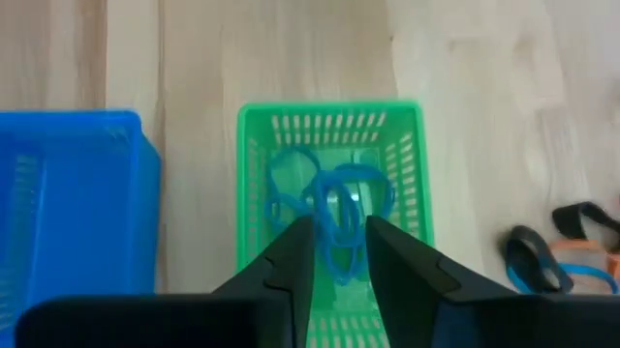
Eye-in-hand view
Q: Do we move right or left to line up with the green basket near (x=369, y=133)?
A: Right.
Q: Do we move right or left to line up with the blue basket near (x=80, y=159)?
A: Left.
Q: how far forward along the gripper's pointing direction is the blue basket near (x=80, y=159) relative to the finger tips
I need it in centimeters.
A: 13.0 cm.
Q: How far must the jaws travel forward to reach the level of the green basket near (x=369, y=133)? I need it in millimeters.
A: 124 mm.
